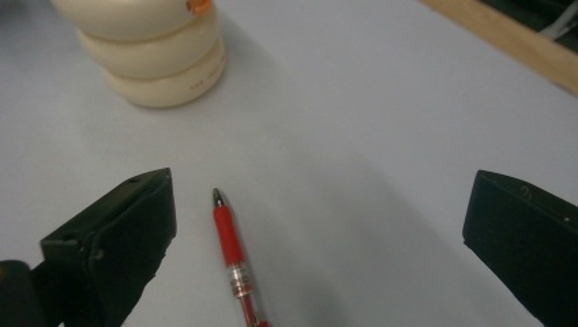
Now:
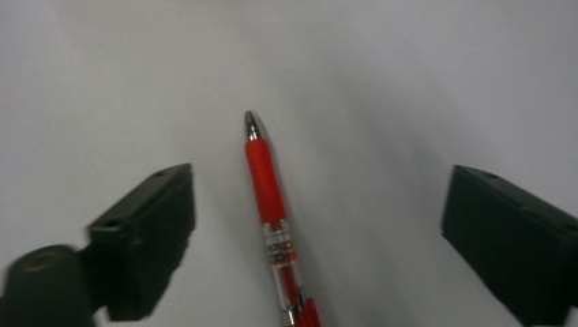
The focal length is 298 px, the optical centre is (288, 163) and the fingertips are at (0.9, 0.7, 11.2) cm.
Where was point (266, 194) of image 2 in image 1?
[229, 243]
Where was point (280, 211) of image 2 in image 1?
[240, 258]
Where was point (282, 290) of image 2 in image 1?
[243, 313]
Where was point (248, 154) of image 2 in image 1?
[215, 218]
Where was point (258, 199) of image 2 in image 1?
[223, 248]
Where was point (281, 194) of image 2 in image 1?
[241, 246]
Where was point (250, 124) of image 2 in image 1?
[217, 199]
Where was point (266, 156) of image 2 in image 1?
[229, 218]
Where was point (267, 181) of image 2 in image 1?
[230, 235]
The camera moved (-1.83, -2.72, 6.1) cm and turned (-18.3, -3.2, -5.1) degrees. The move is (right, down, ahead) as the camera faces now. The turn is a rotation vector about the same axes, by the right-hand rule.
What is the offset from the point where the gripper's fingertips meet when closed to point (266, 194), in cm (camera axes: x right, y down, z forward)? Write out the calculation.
In image 1: (229, 243)
Lens distortion: small
Corrected for the turn = (229, 243) rotated by (18.3, 3.2, 5.1) degrees = (245, 141)
Disparity in y = 141 - 194 = -53 px
Pixels from centre = 141 - 163 = -22 px
Depth = (focal length * move down - pixels from centre * move ahead) / disparity = (298 * (-2.72) - (-22) * 6.1) / (-53) = (-810.56 - (-134.2)) / (-53) = -676.36 / (-53) = 12.8 cm
Right of the camera = (x - centre x) * depth / focal length = (266 - 288) * 12.8 / 298 = -0.9 cm
Down from the camera = (y - centre y) * depth / focal length = (194 - 163) * 12.8 / 298 = 1.3 cm
Offset = (right, down, depth) - fingertips = (-0.9, 1.3, 12.8) - (0.9, 0.7, 11.2) = (-1.8, 0.6, 1.6) cm
Would the fingertips close on that exact spot? maybe
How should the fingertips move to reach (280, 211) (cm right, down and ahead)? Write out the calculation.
In image 1: (240, 258)
Lens distortion: small
Corrected for the turn = (240, 258) rotated by (18.3, 3.2, 5.1) degrees = (255, 156)
Disparity in y = 156 - 211 = -55 px
Pixels from centre = 156 - 163 = -7 px
Depth = (focal length * move down - pixels from centre * move ahead) / disparity = (298 * (-2.72) - (-7) * 6.1) / (-55) = (-810.56 - (-42.7)) / (-55) = -767.86 / (-55) = 14.0 cm
Right of the camera = (x - centre x) * depth / focal length = (280 - 288) * 14.0 / 298 = -0.4 cm
Down from the camera = (y - centre y) * depth / focal length = (211 - 163) * 14.0 / 298 = 2.3 cm
Offset = (right, down, depth) - fingertips = (-0.4, 2.3, 14.0) - (0.9, 0.7, 11.2) = (-1.3, 1.6, 2.8) cm
Would the fingertips close on that exact spot? no
